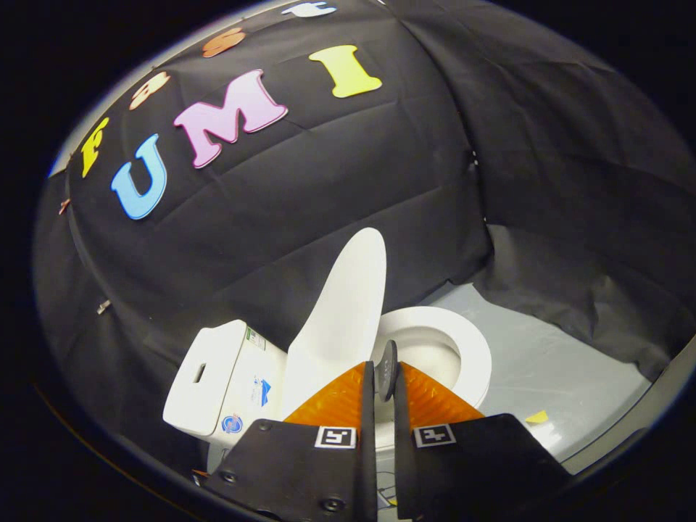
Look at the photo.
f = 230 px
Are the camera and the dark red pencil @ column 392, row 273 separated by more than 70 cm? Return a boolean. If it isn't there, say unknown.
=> unknown
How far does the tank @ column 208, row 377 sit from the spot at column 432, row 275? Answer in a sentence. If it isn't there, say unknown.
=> In the real scene, the spot at column 432, row 275 and the tank @ column 208, row 377 are separated by 100.9 cm, point to point.
